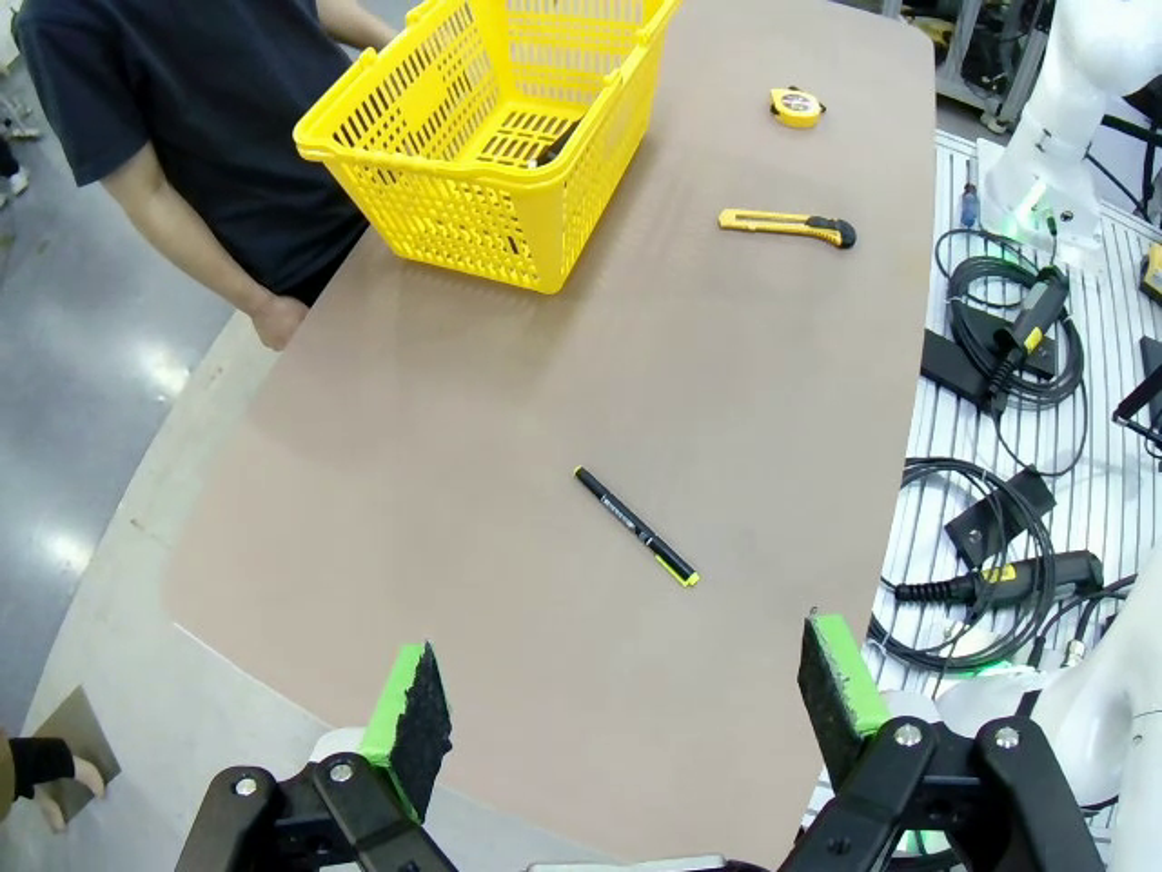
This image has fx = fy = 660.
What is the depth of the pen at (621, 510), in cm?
53.6
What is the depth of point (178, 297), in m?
1.93
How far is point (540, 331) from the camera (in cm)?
60.6
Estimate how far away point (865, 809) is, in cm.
7.4
